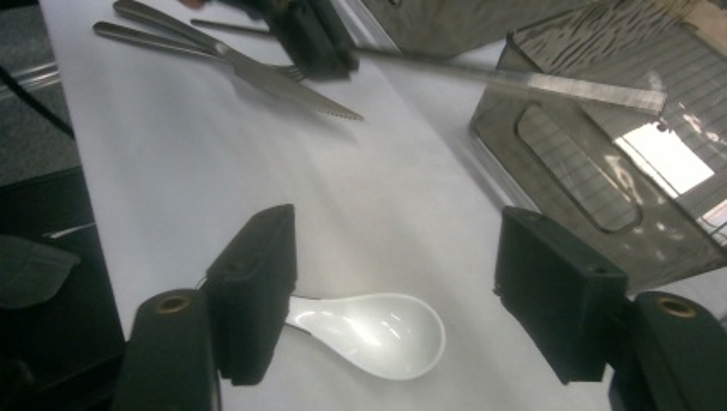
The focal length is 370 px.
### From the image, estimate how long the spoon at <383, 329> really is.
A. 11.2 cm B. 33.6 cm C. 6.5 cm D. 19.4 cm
C. 6.5 cm

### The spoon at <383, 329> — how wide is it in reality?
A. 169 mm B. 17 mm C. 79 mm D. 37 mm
D. 37 mm

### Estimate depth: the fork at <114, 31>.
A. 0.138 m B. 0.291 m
B. 0.291 m

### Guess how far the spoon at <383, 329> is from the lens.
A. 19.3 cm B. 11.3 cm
A. 19.3 cm

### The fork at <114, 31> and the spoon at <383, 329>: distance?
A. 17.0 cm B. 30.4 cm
B. 30.4 cm

